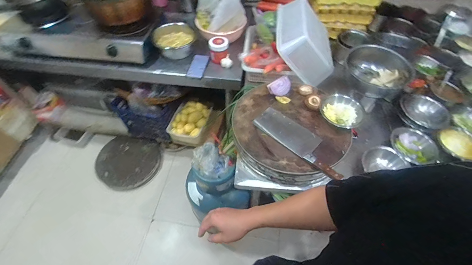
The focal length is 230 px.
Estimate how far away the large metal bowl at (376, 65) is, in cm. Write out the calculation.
Opposite edges: (347, 57), (413, 76)
True size ≈ 27.6 cm
Apparent size = √((413 − 347)² + (76 − 57)²) = 69 px
Depth = focal length × true size ÷ apparent size = 230 × 27.6 ÷ 69 = 92.0 cm
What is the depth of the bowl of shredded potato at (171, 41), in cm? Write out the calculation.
Opposite edges: (152, 38), (195, 38)
True size ≈ 21.7 cm
Apparent size = 195 − 152 = 43 px
Depth = focal length × true size ÷ apparent size = 230 × 21.7 ÷ 43 = 116.1 cm
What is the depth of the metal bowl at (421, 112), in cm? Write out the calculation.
Opposite edges: (398, 102), (451, 119)
True size ≈ 21.6 cm
Apparent size = √((451 − 398)² + (119 − 102)²) = 56 px
Depth = focal length × true size ÷ apparent size = 230 × 21.6 ÷ 56 = 88.7 cm
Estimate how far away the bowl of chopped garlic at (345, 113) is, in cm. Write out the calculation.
Opposite edges: (320, 111), (365, 111)
True size ≈ 16.3 cm
Apparent size = 365 − 320 = 45 px
Depth = focal length × true size ÷ apparent size = 230 × 16.3 ÷ 45 = 83.3 cm
